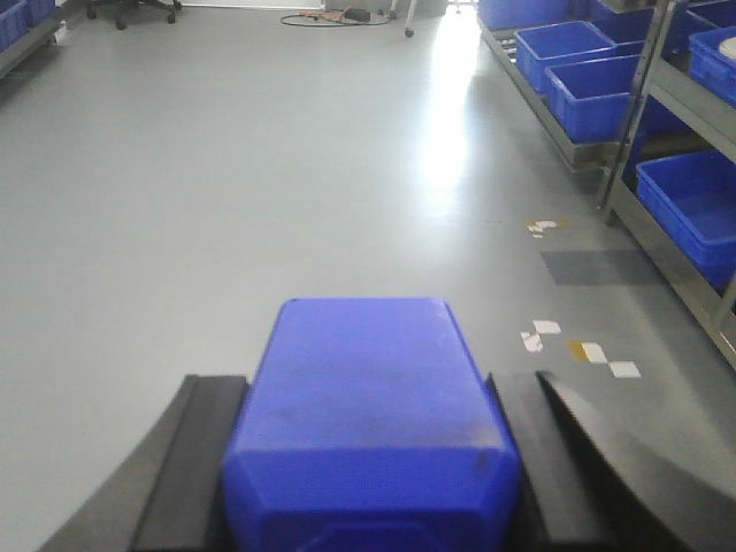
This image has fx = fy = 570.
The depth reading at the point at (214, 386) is 10 cm.
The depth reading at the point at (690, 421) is 130 cm.
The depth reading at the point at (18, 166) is 232 cm.
